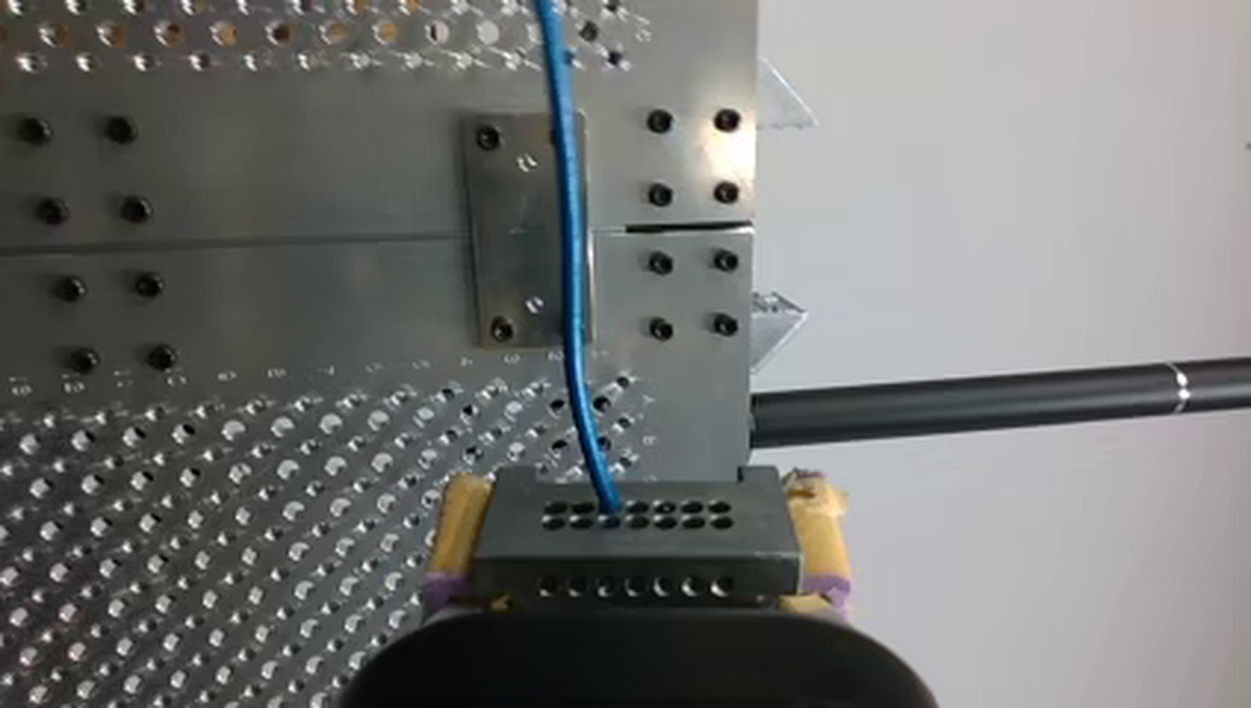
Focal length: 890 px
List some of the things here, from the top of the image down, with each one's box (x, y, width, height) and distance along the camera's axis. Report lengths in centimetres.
gray metal plate: [0, 0, 758, 248], 34.6 cm
gray metal plate: [460, 115, 133, 233], 36.7 cm
gray metal plate: [0, 230, 749, 475], 38.8 cm
black metal pole: [752, 360, 499, 88], 46.8 cm

